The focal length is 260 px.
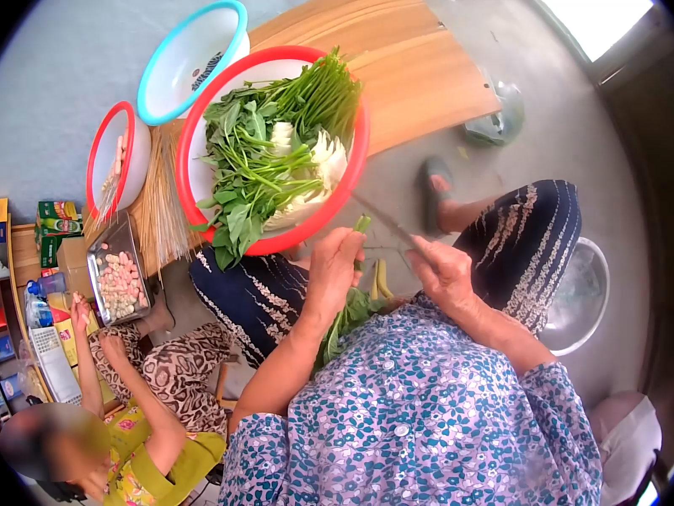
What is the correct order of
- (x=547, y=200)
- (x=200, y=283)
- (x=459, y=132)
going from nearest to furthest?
(x=547, y=200) → (x=200, y=283) → (x=459, y=132)

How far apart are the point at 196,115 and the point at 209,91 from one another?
54 millimetres

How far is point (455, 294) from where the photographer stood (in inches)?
11.46

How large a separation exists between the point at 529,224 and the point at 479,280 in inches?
4.89

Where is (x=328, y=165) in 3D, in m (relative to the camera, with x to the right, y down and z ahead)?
(-0.012, -0.126, 0.360)

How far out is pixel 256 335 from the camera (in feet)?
1.313

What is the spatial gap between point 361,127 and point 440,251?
7.90 inches

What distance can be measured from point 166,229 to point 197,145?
0.288 m

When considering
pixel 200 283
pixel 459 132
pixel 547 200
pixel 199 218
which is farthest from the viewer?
pixel 459 132

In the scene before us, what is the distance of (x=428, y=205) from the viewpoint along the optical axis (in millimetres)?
679

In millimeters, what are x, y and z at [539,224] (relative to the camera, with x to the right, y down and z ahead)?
(287, -40, 284)

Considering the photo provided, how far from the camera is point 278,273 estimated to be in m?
0.491

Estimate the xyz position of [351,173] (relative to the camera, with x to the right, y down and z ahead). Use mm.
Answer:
(20, -110, 349)

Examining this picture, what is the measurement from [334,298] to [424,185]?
1.666 feet

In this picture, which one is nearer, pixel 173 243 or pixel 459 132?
pixel 173 243

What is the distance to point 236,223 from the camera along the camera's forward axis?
1.172ft

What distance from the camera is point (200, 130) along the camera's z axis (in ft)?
1.440

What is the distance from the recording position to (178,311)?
1.020 meters

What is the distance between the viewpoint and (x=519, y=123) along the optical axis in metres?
0.474

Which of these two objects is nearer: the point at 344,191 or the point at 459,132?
the point at 344,191

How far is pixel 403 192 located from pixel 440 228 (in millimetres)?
158

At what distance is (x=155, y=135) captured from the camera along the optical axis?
580 mm

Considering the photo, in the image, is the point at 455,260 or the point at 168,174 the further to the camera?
the point at 168,174
